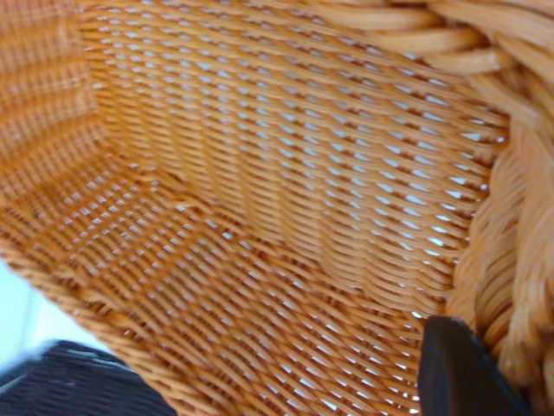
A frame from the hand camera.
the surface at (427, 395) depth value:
116 mm
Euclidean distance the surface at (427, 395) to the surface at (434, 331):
14 mm
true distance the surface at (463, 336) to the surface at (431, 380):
12 mm
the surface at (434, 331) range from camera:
117 mm
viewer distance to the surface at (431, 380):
112 mm
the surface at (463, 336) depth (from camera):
113 mm
